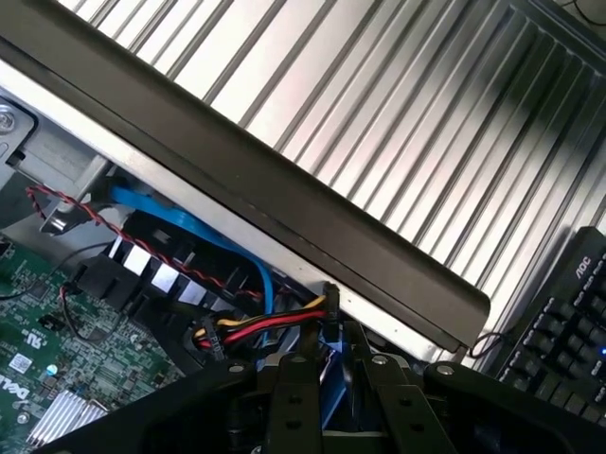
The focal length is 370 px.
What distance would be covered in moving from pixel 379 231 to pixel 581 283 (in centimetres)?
30.2

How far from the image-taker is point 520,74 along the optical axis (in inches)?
15.36

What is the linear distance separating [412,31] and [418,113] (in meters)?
0.085

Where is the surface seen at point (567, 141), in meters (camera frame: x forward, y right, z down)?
(0.396, 0.285, -0.096)

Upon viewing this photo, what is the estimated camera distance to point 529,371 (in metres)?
0.341

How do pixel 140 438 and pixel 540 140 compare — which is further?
pixel 540 140

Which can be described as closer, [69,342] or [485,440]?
[485,440]

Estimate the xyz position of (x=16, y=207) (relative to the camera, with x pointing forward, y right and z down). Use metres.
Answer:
(0.247, -0.192, -0.016)

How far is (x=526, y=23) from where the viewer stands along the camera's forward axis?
15.84 inches

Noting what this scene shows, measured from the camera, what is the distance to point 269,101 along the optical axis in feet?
1.176

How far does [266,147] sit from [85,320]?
0.757 feet

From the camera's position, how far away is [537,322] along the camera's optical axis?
358 mm

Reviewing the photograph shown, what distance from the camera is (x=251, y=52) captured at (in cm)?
35.6

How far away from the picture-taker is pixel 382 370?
0.338ft

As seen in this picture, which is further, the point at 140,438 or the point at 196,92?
the point at 196,92

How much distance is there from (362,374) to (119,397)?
10.86 inches

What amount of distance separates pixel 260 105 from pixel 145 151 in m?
0.208

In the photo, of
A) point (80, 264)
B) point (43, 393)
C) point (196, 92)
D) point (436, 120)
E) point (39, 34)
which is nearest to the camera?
point (39, 34)

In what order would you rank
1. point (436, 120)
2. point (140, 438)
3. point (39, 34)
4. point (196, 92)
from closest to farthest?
point (140, 438) → point (39, 34) → point (196, 92) → point (436, 120)

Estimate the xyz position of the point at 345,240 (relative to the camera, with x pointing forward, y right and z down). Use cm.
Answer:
(18.0, 2.0, 0.5)

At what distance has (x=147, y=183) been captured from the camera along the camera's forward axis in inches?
6.70

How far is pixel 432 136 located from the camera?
14.69 inches

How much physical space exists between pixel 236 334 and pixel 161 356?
0.178 meters
